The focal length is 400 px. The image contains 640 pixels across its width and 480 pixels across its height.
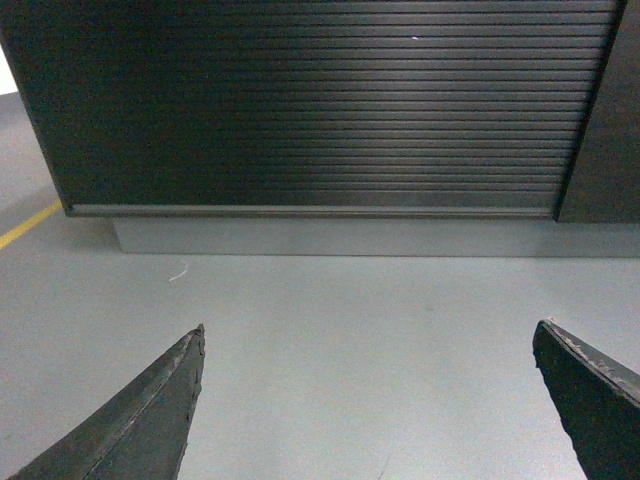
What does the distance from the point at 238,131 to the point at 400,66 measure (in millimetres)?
416

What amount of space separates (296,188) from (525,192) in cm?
58.9

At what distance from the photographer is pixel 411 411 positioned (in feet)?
2.481

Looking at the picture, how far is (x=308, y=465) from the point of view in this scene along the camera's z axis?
67.1cm

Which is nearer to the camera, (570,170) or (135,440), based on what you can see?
(135,440)

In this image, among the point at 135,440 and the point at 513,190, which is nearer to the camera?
the point at 135,440

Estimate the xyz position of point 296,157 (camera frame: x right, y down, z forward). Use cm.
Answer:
(-8.1, -23.1, 102.4)

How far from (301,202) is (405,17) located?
0.495 m

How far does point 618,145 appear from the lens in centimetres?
93.7

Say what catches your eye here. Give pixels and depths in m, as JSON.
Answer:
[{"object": "dark panel", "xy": [604, 129], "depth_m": 0.922}]

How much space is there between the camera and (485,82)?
2.979ft

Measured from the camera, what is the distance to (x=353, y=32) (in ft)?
2.872

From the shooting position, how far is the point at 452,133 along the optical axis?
3.179 feet

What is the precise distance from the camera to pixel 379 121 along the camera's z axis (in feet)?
3.174

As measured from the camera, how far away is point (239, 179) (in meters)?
1.065

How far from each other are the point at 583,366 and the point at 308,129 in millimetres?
964

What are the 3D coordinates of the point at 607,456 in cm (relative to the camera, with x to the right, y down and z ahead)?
(5.3, 3.9, 7.6)
